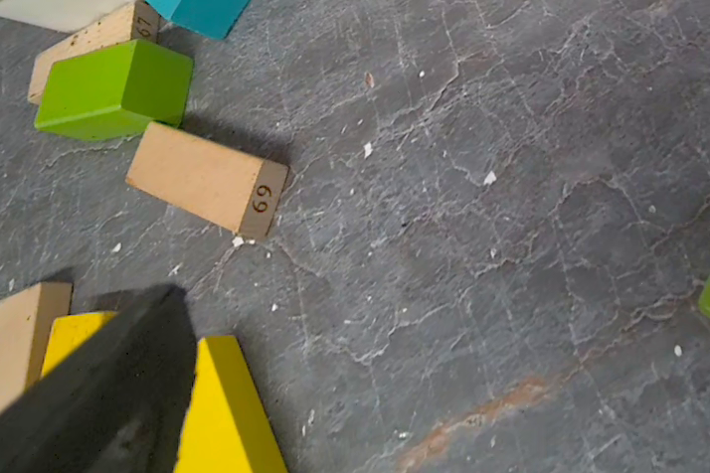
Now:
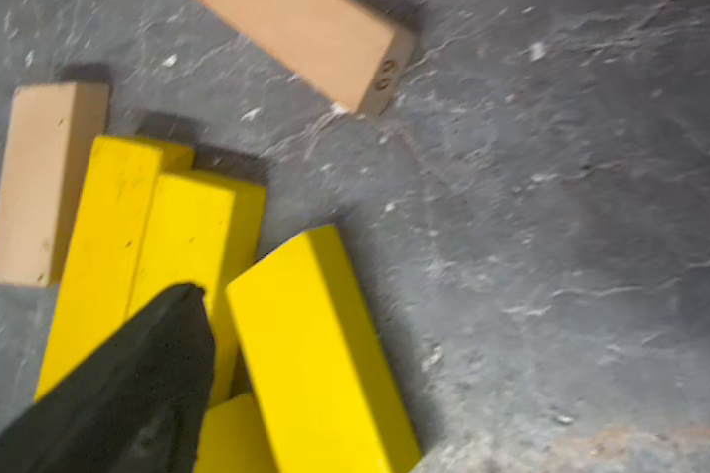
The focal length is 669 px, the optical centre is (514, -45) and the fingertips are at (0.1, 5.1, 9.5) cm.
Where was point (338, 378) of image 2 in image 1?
[234, 464]
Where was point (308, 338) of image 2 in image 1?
[210, 435]
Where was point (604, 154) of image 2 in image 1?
[415, 210]
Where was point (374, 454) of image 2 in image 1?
out of view
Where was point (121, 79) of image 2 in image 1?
[80, 276]
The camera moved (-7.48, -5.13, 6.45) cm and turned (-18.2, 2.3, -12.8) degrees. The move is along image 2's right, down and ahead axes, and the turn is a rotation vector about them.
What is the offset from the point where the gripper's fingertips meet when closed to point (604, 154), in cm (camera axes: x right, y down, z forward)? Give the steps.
Same point in image 1: (415, 210)
Lens distortion: small
With the camera's turn undone = (415, 210) rotated by (18.2, -2.3, 12.8) degrees = (366, -40)
Parallax in x = 366 - 604 = -238 px
Pixels from centre = 366 - 514 = -148 px
Depth = (focal length * move right - pixels from centre * move ahead) / parallax = (669 * (-7.48) - (-148) * 6.45) / (-238) = (-5004.12 - (-954.6)) / (-238) = -4049.52 / (-238) = 17.0 cm
Right of the camera ≈ 2.3 cm
Down from the camera ≈ 4.7 cm
From the fingertips = (right, down, depth) - fingertips = (2.3, 4.7, 17.0) - (0.1, 5.1, 9.5) = (2.2, -0.4, 7.5) cm
If I closed now, would that point be between the fingertips? no
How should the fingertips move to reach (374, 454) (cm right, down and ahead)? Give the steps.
Same point in image 1: out of view, so can't triangulate
Depth by eye ≈ 16.2 cm
Right of the camera ≈ -3.4 cm
Down from the camera ≈ 11.3 cm
From the fingertips = (right, down, depth) - fingertips = (-3.4, 11.3, 16.2) - (0.1, 5.1, 9.5) = (-3.5, 6.2, 6.7) cm
If I closed now, would that point be between the fingertips? no
